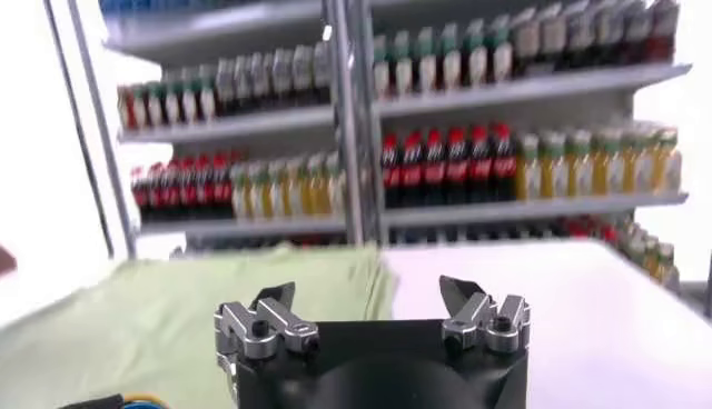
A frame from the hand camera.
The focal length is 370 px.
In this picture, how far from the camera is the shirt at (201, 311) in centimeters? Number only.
39.3
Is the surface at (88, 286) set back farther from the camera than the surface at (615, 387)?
yep
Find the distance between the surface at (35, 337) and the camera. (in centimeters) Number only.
37.8
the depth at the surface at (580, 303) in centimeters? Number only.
34.9
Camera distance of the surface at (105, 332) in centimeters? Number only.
37.4
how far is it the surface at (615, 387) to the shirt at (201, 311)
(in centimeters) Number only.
37.7
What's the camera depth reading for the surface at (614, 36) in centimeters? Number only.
85.1
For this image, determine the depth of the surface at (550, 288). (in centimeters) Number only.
37.7
